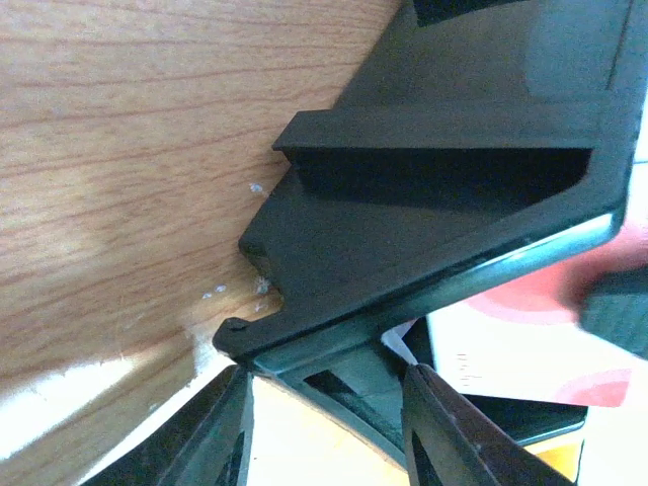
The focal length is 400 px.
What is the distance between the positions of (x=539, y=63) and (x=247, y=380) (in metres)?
0.097

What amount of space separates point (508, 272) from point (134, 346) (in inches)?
2.93

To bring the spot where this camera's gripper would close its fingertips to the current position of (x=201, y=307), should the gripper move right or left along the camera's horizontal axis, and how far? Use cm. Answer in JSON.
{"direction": "left", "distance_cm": 3.0}

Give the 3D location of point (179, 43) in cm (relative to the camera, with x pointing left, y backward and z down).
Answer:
(2.9, -8.2, -4.2)

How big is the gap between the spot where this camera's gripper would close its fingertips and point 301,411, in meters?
0.048

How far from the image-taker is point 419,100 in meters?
0.098

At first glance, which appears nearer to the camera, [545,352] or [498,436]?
[498,436]

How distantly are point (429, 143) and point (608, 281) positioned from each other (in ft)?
0.171

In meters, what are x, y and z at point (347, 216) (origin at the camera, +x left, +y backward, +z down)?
(-0.006, -0.085, -0.006)

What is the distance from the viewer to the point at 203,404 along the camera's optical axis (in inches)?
2.83

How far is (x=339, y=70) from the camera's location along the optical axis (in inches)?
4.95

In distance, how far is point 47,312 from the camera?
2.74 inches

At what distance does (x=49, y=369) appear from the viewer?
0.234ft

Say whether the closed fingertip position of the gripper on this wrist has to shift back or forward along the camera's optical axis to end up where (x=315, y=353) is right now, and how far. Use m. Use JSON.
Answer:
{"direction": "back", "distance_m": 0.023}

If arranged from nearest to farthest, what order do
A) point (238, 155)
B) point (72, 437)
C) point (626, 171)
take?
point (626, 171)
point (72, 437)
point (238, 155)

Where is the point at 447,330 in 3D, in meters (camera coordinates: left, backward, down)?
(-0.037, -0.115, 0.025)

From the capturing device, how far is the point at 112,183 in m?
0.075

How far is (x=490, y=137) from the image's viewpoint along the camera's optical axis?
7.2cm

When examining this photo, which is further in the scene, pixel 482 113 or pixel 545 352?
pixel 545 352

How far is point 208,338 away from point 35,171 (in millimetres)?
53

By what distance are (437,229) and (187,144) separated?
56 millimetres

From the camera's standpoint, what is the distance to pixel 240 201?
0.102 m

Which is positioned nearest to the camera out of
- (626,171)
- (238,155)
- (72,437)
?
(626,171)

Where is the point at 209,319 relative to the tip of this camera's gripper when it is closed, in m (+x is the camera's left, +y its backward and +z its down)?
(0.029, -0.004, -0.016)

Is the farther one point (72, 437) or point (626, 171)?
point (72, 437)

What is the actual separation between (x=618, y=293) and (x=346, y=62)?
0.325 feet

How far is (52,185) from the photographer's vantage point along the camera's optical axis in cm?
6.8
